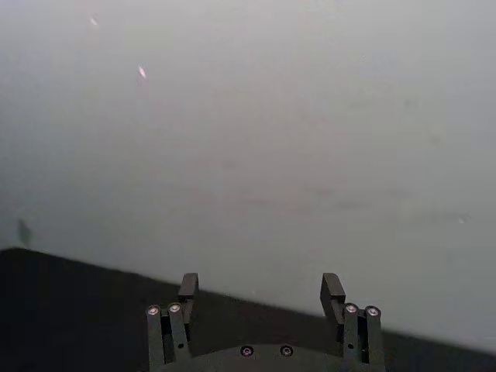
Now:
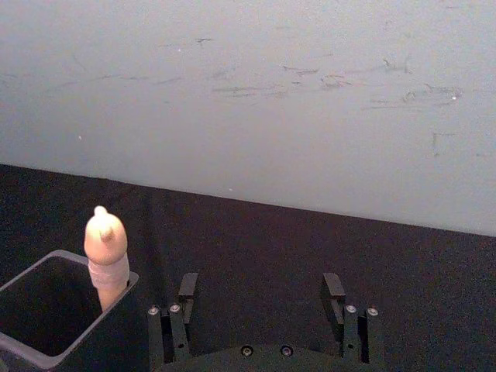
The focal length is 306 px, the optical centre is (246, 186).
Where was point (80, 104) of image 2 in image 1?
[120, 207]
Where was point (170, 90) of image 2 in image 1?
[199, 201]
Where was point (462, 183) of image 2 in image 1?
[483, 301]
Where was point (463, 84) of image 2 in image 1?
[467, 210]
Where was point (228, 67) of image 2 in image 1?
[251, 185]
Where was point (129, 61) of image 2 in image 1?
[165, 176]
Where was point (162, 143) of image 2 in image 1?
[190, 245]
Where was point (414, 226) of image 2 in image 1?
[439, 343]
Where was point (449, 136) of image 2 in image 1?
[461, 255]
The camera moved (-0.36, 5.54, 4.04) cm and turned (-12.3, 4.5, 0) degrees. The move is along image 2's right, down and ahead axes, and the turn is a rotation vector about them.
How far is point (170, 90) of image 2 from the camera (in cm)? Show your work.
Match in image 1: (199, 201)
Lens distortion: small
With the camera's turn undone = (199, 201) rotated by (12.3, -4.5, 0) degrees = (173, 135)
Parallax in y = 135 - 90 = 45 px
Pixels from centre = 135 - 186 = -51 px
Depth = (focal length * move down - pixels from centre * move ahead) / parallax = (306 * 5.54 - (-51) * 4.04) / 45 = (1695.24 - (-206.04)) / 45 = 1901.28 / 45 = 42.3 cm
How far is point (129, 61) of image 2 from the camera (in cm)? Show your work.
Match in image 1: (165, 176)
Lens distortion: small
With the camera's turn undone = (165, 176) rotated by (12.3, -4.5, 0) degrees = (136, 108)
Parallax in y = 108 - 61 = 47 px
Pixels from centre = 108 - 186 = -78 px
Depth = (focal length * move down - pixels from centre * move ahead) / parallax = (306 * 5.54 - (-78) * 4.04) / 47 = (1695.24 - (-315.12)) / 47 = 2010.36 / 47 = 42.8 cm
